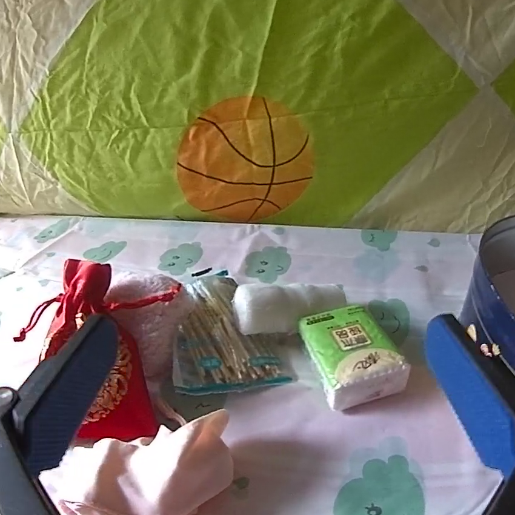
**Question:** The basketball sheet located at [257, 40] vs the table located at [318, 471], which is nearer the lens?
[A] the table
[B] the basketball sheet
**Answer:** A

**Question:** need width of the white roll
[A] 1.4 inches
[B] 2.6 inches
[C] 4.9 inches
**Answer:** A

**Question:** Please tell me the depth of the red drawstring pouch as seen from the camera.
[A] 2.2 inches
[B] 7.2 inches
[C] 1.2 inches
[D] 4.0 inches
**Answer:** B

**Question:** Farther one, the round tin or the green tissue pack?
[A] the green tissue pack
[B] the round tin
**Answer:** A

